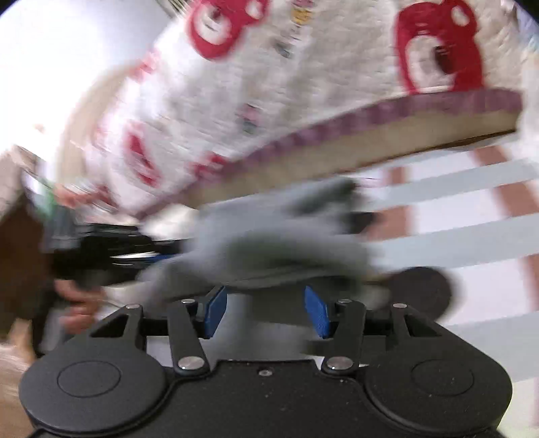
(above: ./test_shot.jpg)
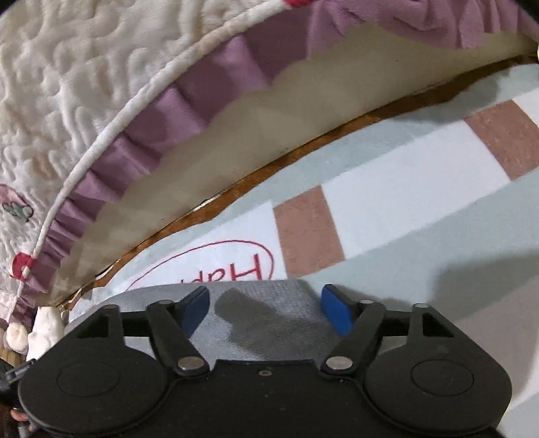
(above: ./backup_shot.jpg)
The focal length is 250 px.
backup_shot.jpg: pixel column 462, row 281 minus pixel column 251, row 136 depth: -0.093 m.
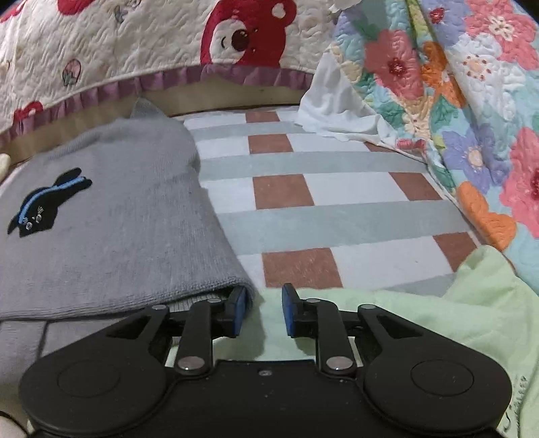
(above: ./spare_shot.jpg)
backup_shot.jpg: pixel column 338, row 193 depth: 0.186 m.
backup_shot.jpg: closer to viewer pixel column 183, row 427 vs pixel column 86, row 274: Pixel column 183, row 427.
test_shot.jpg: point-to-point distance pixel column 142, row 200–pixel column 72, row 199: 0.357 m.
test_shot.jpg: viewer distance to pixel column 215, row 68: 0.480 m.
